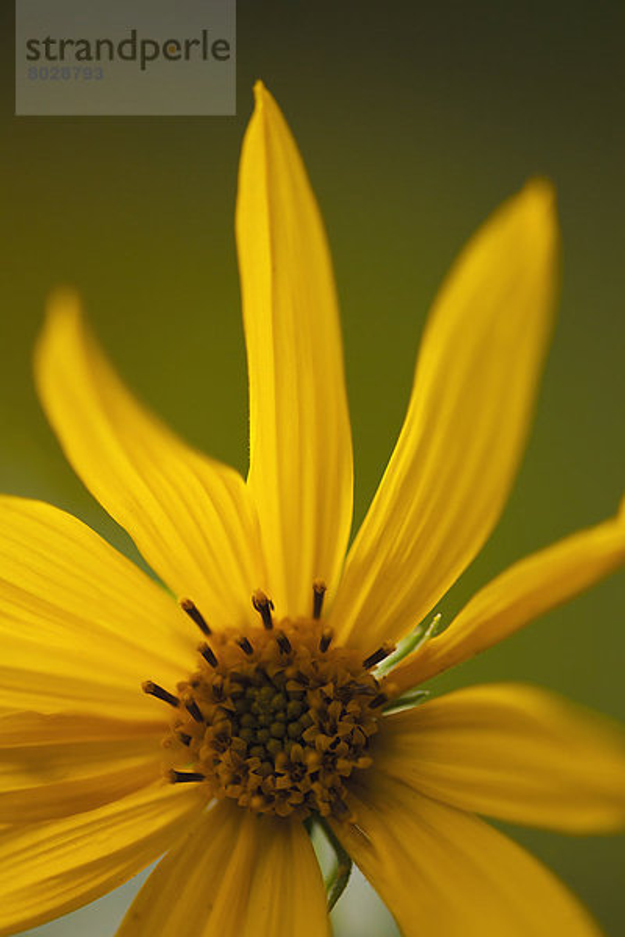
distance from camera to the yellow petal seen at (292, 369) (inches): 3.8
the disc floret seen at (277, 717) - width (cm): 1.3
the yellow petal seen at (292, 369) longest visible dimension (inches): 1.2
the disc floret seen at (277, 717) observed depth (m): 0.095
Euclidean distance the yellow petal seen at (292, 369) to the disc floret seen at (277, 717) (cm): 2.0
